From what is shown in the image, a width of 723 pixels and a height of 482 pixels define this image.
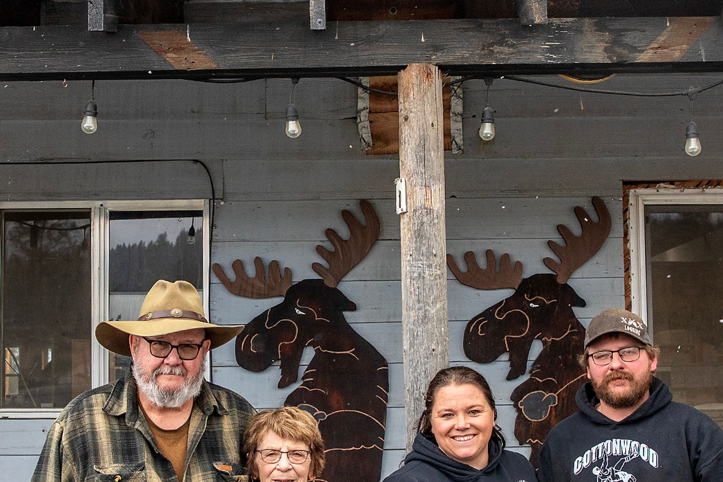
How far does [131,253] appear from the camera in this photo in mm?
4951

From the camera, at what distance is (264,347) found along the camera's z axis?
484cm

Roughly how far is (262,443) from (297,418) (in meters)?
0.12

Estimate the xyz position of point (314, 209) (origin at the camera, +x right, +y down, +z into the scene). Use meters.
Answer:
(-0.23, -0.15, 4.97)

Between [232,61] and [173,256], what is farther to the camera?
[173,256]

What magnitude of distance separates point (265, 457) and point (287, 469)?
0.25 ft

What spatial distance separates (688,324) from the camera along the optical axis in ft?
17.0

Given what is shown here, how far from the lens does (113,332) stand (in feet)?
10.3

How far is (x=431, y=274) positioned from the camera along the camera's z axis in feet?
11.8

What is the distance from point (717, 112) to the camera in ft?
17.1

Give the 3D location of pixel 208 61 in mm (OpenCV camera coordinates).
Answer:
(-561, -652, 3768)

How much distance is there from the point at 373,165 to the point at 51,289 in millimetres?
1679

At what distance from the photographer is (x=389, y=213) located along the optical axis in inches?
196

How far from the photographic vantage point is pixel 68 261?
4952 millimetres

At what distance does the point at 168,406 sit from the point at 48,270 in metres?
2.36

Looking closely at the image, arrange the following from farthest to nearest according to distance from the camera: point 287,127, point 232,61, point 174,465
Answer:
point 287,127 → point 232,61 → point 174,465

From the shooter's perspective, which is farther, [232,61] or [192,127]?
[192,127]

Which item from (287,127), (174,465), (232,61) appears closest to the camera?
(174,465)

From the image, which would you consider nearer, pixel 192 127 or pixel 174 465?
pixel 174 465

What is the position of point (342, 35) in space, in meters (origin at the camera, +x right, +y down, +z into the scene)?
(-0.07, -0.75, 3.81)

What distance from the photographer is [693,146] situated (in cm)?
478

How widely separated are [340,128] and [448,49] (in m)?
1.31

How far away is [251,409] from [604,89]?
2.88 metres
